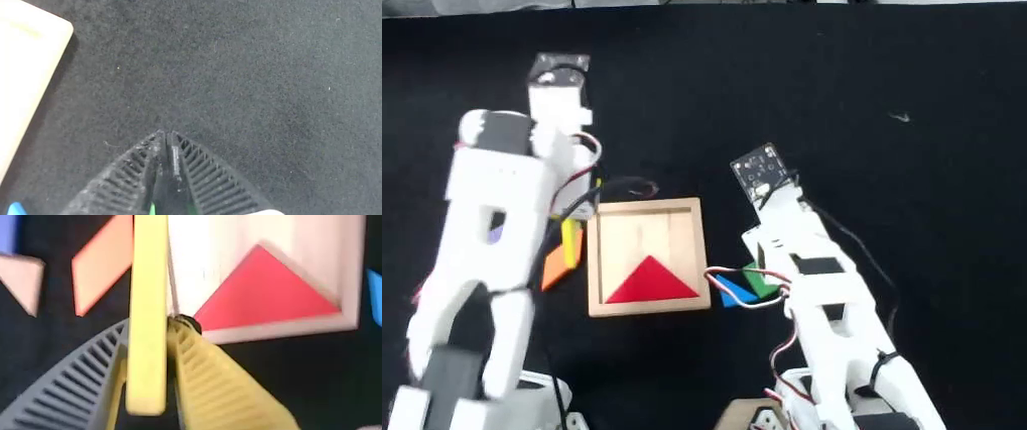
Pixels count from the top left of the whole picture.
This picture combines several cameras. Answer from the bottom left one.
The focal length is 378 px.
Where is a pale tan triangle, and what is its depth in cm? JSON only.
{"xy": [17, 280], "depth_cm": 22.1}
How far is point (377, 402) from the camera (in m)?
0.260
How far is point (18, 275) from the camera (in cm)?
22.1
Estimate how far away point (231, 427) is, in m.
0.083
